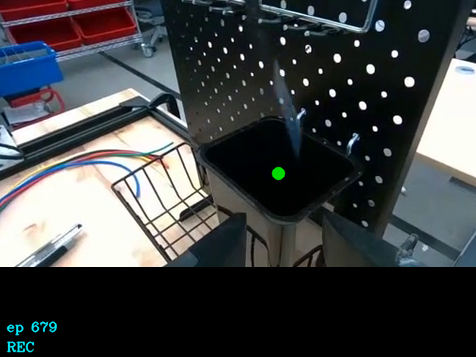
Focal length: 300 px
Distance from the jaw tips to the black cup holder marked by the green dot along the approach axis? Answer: 5.7 in.
